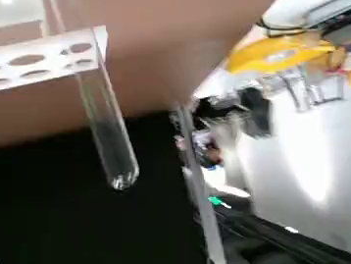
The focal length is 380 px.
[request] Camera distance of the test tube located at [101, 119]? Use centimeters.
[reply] 22.5
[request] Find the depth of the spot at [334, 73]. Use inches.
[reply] 38.7
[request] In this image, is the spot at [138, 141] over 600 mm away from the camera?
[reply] yes
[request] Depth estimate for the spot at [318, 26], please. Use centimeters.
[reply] 67.5
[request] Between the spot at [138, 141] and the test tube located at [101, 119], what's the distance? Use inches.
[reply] 46.1
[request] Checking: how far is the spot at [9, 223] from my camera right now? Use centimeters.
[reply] 129.9
